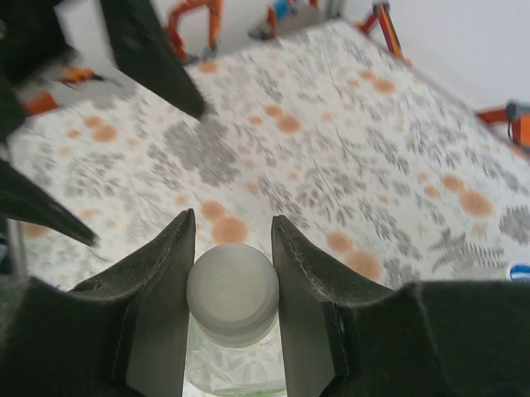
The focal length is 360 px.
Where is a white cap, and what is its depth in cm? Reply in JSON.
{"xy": [232, 289], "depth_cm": 11.8}
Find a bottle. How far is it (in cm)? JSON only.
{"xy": [233, 347], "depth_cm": 12.1}
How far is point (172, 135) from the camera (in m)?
0.591
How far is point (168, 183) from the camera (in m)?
0.532
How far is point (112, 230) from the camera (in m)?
0.485
